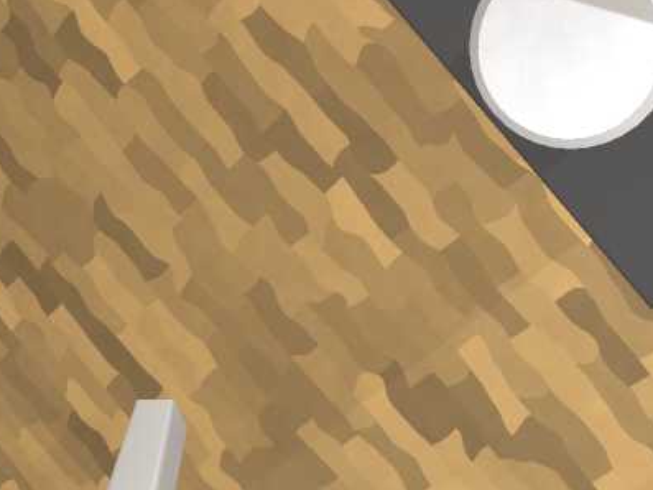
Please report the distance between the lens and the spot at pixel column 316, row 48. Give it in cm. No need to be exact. 136 centimetres
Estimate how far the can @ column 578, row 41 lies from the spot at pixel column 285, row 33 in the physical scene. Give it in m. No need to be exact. 1.16 metres
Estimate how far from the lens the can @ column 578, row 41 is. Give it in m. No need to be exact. 0.26 metres
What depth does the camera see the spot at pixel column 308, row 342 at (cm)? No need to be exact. 153 centimetres
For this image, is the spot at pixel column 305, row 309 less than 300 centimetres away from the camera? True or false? True
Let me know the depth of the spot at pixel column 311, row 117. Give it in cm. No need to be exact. 140 centimetres
